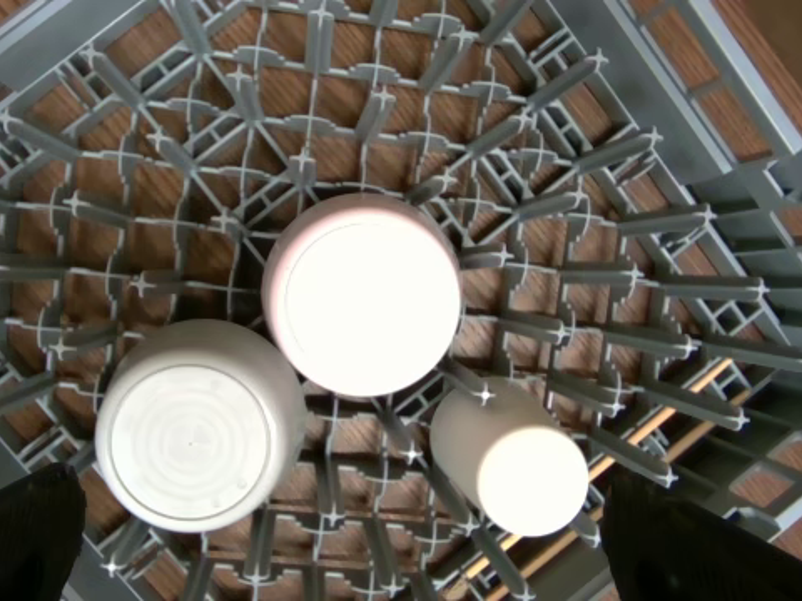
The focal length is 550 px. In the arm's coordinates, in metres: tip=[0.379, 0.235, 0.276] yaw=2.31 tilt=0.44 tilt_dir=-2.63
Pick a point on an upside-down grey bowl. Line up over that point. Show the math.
Upside-down grey bowl: pixel (199, 424)
Spot straight below the gripper: (306, 356)
Gap right in the picture ≈ -0.054 m
Gap up in the picture ≈ -0.036 m
Picture right, in the arm's axes = (cos(yaw), sin(yaw)) = (cos(2.31), sin(2.31)) = (-0.674, 0.739)
Picture up, in the arm's axes = (-sin(yaw), cos(yaw)) = (-0.739, -0.674)
Move = gap right × picture right + gap up × picture up = -0.054 × (-0.674, 0.739) + (-0.036) × (-0.739, -0.674) = (0.063, -0.016) m
Goal = tip + move = (0.379, 0.235) + (0.063, -0.016) = (0.442, 0.219) m
Distance to move = √(0.063² + (-0.016)²) = 0.065 m
Lined up already (within 0.02 m)? 0.065 ≥ 0.02, so no
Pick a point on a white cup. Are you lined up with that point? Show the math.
White cup: pixel (512, 454)
Spot straight below the gripper: (306, 356)
Gap right in the picture ≈ 0.103 m
Gap up in the picture ≈ -0.048 m
Picture right, in the arm's axes = (cos(yaw), sin(yaw)) = (cos(2.31), sin(2.31)) = (-0.674, 0.739)
Picture up, in the arm's axes = (-sin(yaw), cos(yaw)) = (-0.739, -0.674)
Move = gap right × picture right + gap up × picture up = 0.103 × (-0.674, 0.739) + (-0.048) × (-0.739, -0.674) = (-0.034, 0.108) m
Goal = tip + move = (0.379, 0.235) + (-0.034, 0.108) = (0.345, 0.343) m
Distance to move = √((-0.034)² + 0.108²) = 0.113 m
Lined up (within 0.02 m)? 0.113 ≥ 0.02, so no
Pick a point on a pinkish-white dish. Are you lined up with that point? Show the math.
Pinkish-white dish: pixel (361, 296)
Spot straight below the gripper: (306, 356)
Gap right in the picture ≈ 0.028 m
Gap up in the picture ≈ 0.030 m
Picture right, in the arm's axes = (cos(yaw), sin(yaw)) = (cos(2.31), sin(2.31)) = (-0.674, 0.739)
Picture up, in the arm's axes = (-sin(yaw), cos(yaw)) = (-0.739, -0.674)
Move = gap right × picture right + gap up × picture up = 0.028 × (-0.674, 0.739) + 0.030 × (-0.739, -0.674) = (-0.041, 0.000) m
Goal = tip + move = (0.379, 0.235) + (-0.041, 0.000) = (0.338, 0.235) m
Distance to move = √((-0.041)² + 0.000²) = 0.041 m
Lined up (within 0.02 m)? 0.041 ≥ 0.02, so no
